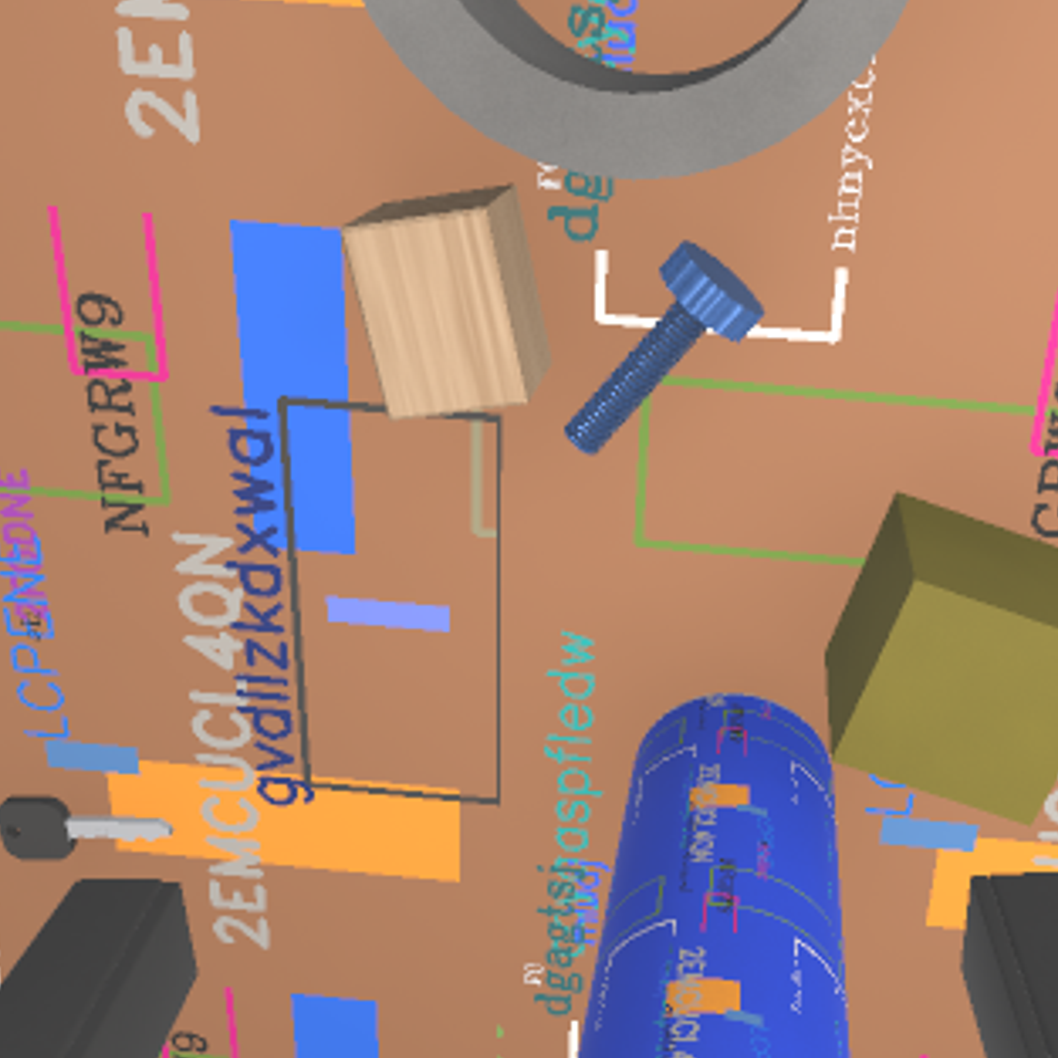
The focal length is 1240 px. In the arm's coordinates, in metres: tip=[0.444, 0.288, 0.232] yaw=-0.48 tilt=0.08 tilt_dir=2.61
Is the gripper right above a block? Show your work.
Block: pixel (447, 302)
Going straight down, the gripper lands at: (697, 383)
Gap right in the picture ≈ -0.050 m
Gap up in the picture ≈ 0.026 m
Picture right, in the arm's axes = (cos(yaw), sin(yaw)) = (cos(-0.48), sin(-0.48)) = (0.887, -0.462)
Picture up, in the arm's axes = (-sin(yaw), cos(yaw)) = (0.462, 0.887)
Move = gap right × picture right + gap up × picture up = -0.050 × (0.887, -0.462) + 0.026 × (0.462, 0.887) = (-0.032, 0.046) m
Goal = tip + move = (0.444, 0.288) + (-0.032, 0.046) = (0.412, 0.334) m
Distance to move = √((-0.032)² + 0.046²) = 0.056 m
Lined up (within 0.02 m)? 0.056 ≥ 0.02, so no
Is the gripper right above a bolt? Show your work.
Bolt: pixel (698, 309)
Going straight down, the gripper lands at: (697, 383)
Gap right in the picture ≈ 0.001 m
Gap up in the picture ≈ 0.024 m
Picture right, in the arm's axes = (cos(yaw), sin(yaw)) = (cos(-0.48), sin(-0.48)) = (0.887, -0.462)
Picture up, in the arm's axes = (-sin(yaw), cos(yaw)) = (0.462, 0.887)
Move = gap right × picture right + gap up × picture up = 0.001 × (0.887, -0.462) + 0.024 × (0.462, 0.887) = (0.012, 0.021) m
Goal = tip + move = (0.444, 0.288) + (0.012, 0.021) = (0.456, 0.309) m
Distance to move = √(0.012² + 0.021²) = 0.024 m
Lined up (within 0.02 m)? 0.024 ≥ 0.02, so no
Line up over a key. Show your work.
Key: pixel (62, 829)
Going straight down, the gripper lands at: (697, 383)
Gap right in the picture ≈ -0.179 m
Gap up in the picture ≈ -0.136 m
Picture right, in the arm's axes = (cos(yaw), sin(yaw)) = (cos(-0.48), sin(-0.48)) = (0.887, -0.462)
Picture up, in the arm's axes = (-sin(yaw), cos(yaw)) = (0.462, 0.887)
Move = gap right × picture right + gap up × picture up = -0.179 × (0.887, -0.462) + (-0.136) × (0.462, 0.887) = (-0.222, -0.038) m
Goal = tip + move = (0.444, 0.288) + (-0.222, -0.038) = (0.222, 0.250) m
Distance to move = √((-0.222)² + (-0.038)²) = 0.225 m
Lined up before the move (within 0.02 m)? 0.225 ≥ 0.02, so no
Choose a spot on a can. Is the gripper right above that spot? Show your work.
Can: pixel (718, 1029)
Going straight down, the gripper lands at: (697, 383)
Gap right in the picture ≈ 0.011 m
Gap up in the picture ≈ -0.082 m
Picture right, in the arm's axes = (cos(yaw), sin(yaw)) = (cos(-0.48), sin(-0.48)) = (0.887, -0.462)
Picture up, in the arm's axes = (-sin(yaw), cos(yaw)) = (0.462, 0.887)
Move = gap right × picture right + gap up × picture up = 0.011 × (0.887, -0.462) + (-0.082) × (0.462, 0.887) = (-0.028, -0.078) m
Goal = tip + move = (0.444, 0.288) + (-0.028, -0.078) = (0.416, 0.210) m
Distance to move = √((-0.028)² + (-0.078)²) = 0.083 m
Lined up (within 0.02 m)? 0.083 ≥ 0.02, so no
